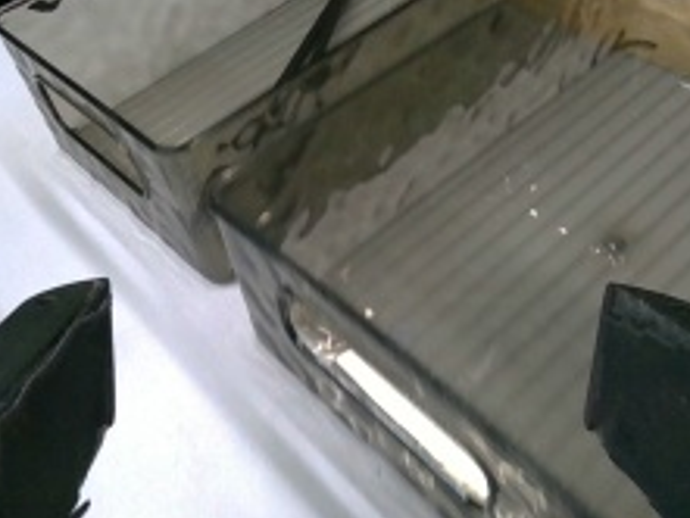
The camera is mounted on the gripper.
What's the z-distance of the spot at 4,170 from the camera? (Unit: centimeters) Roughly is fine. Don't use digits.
Thirty-five centimetres.

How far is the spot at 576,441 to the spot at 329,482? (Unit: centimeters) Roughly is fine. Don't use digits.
Eight centimetres.

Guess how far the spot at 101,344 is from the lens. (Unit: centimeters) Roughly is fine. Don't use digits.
Eight centimetres.

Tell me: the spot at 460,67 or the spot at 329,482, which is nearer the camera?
The spot at 329,482.

